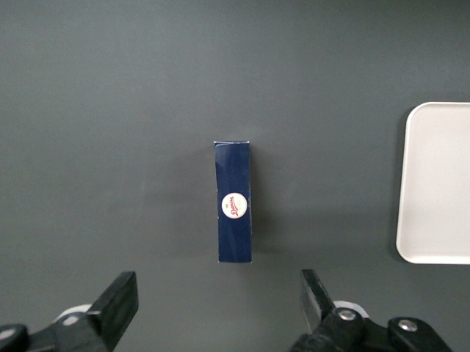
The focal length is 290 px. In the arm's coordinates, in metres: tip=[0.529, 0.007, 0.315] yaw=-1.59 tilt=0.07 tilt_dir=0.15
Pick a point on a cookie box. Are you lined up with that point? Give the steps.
Cookie box: at (235, 212)
Where the gripper would land: (228, 206)
Offset right in the picture ~ 0.008 m
Offset up in the picture ~ -0.008 m
Picture right, in the arm's axes = (cos(yaw), sin(yaw)) = (cos(-1.59), sin(-1.59)) = (-0.019, -1.000)
Picture up, in the arm's axes = (-sin(yaw), cos(yaw)) = (1.000, -0.019)
Move = offset right * picture right + offset up * picture up = 0.008 * (-0.019, -1.000) + (-0.008) * (1.000, -0.019) = (-0.008, -0.008) m
Target = tip + move = (0.529, 0.007) + (-0.008, -0.008) = (0.521, -0.001) m
Distance to move = sqrt((-0.008)**2 + (-0.008)**2) = 0.011 m
Lined up (within 0.02 m)? 0.011 < 0.02, so yes
